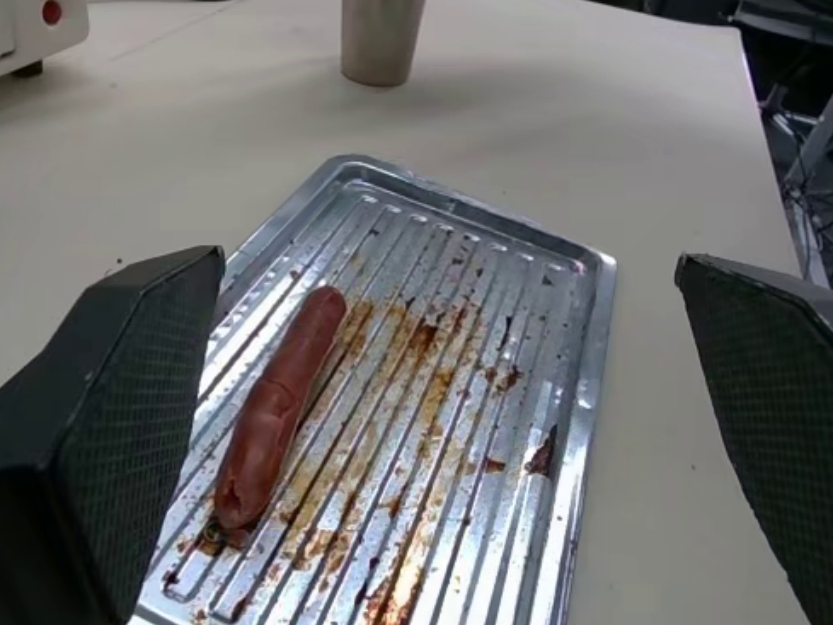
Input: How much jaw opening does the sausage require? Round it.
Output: roughly 2 centimetres
